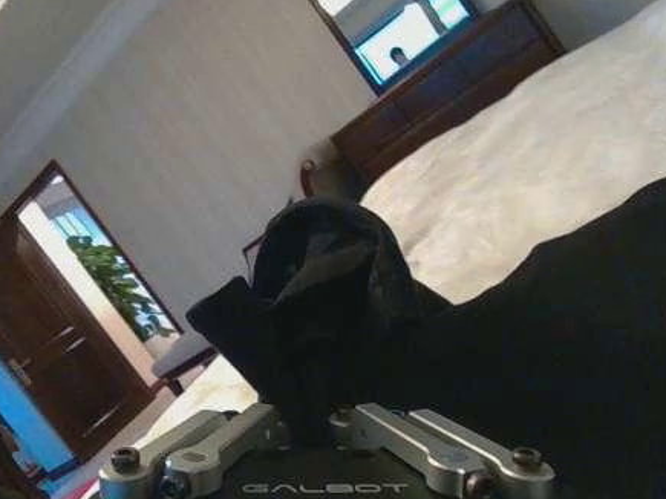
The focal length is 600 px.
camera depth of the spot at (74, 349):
190.9 inches
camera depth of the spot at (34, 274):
191.6 inches
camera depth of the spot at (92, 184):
175.8 inches
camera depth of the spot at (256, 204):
161.3 inches
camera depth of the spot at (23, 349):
177.9 inches
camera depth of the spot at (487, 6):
129.3 inches
